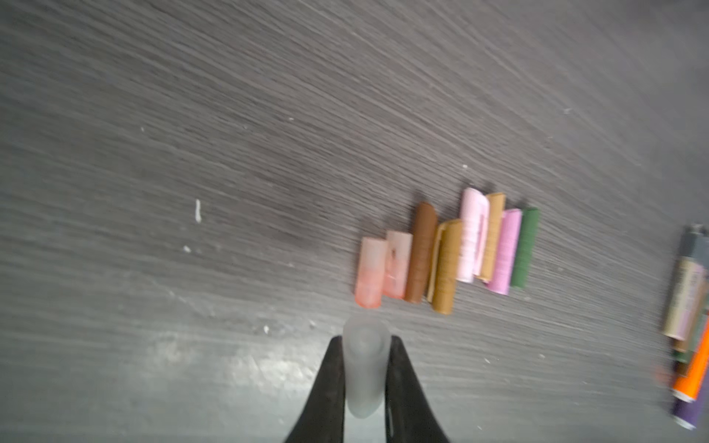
1. how far away is the spot at column 655, row 34 from the camera in this shot
Reply in plain English.
It's roughly 245 millimetres from the lens.
2. Give the 3D distance separating the frosted translucent pen cap near column 364, row 368 and the spot at column 384, row 302. Reply in plain English.
Close to 87 millimetres.
3. how far away is the spot at column 247, row 409 from the camera in this shot
Reply in plain English.
I'd estimate 134 millimetres.
